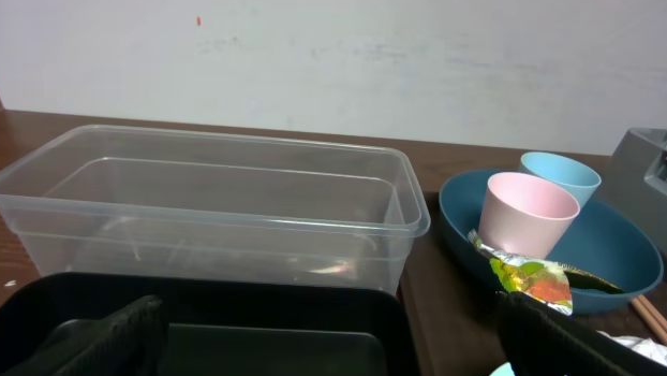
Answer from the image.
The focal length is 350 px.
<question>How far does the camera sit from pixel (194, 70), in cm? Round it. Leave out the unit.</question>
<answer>56</answer>
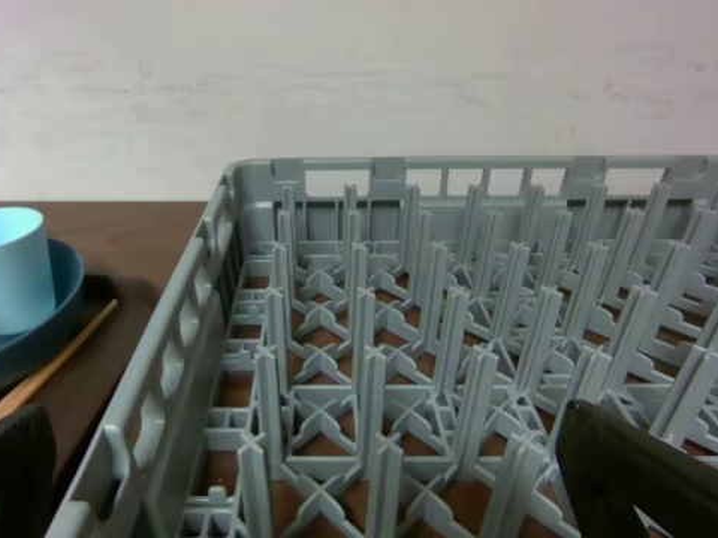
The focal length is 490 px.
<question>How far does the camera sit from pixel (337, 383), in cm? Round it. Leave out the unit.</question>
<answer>34</answer>
